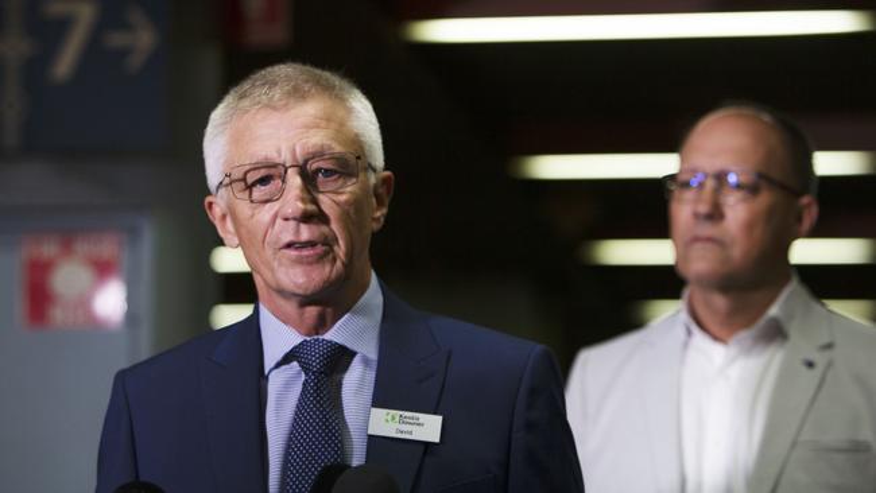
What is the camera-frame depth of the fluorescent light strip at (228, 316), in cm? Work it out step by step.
Edges: (209, 313), (252, 312)
True size parallel to the image plane ≈ 16.2 cm
Size in the image = √((252 − 209)² + (313 − 312)²) = 43 px
Focal length ≈ 1580 px
Depth = focal length × true size / size in the image = 1580 × 16.2 / 43 = 595.3 cm
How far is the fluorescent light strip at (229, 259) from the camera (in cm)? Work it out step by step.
Edges: (209, 264), (248, 264)
True size parallel to the image plane ≈ 20.4 cm
Size in the image = 248 − 209 = 39 px
Depth = focal length × true size / size in the image = 1580 × 20.4 / 39 = 826.5 cm
